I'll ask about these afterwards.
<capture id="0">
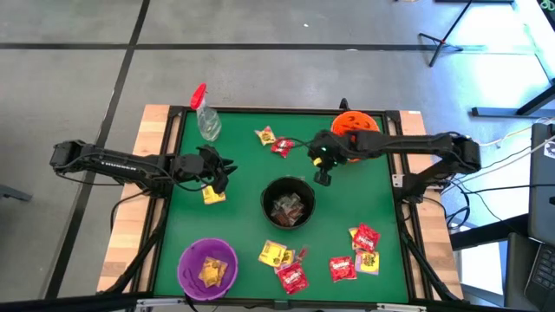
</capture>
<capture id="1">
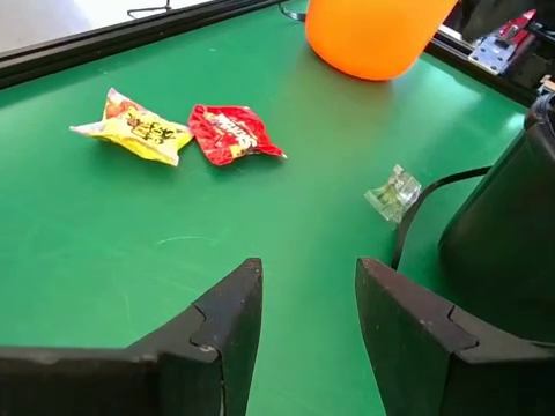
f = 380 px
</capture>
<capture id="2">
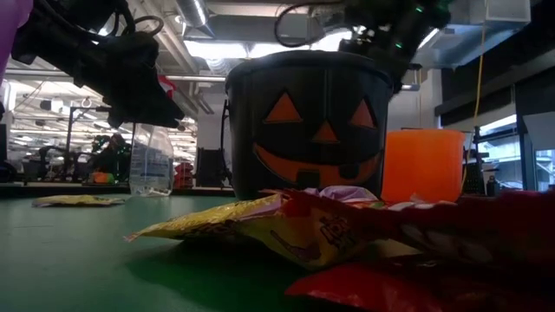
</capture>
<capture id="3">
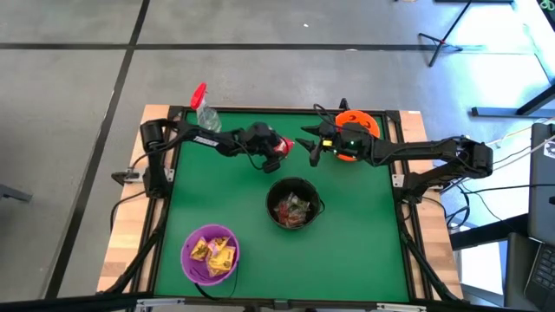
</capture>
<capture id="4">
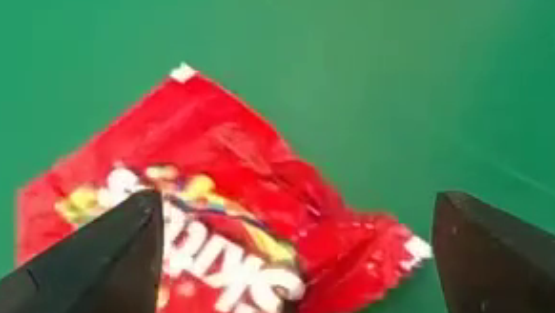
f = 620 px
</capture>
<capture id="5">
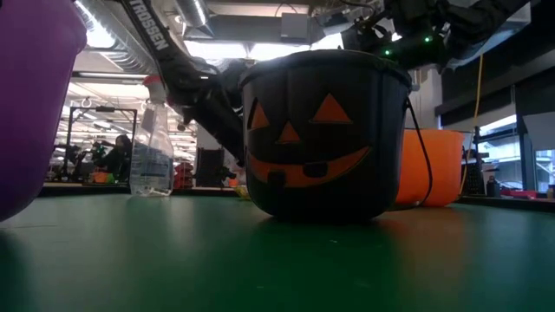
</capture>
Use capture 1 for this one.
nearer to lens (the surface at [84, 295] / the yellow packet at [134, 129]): The surface at [84, 295]
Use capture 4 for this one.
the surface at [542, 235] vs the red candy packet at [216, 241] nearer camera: The surface at [542, 235]
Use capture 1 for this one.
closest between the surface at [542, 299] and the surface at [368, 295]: The surface at [368, 295]
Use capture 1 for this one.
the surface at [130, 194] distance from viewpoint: 26.0 centimeters
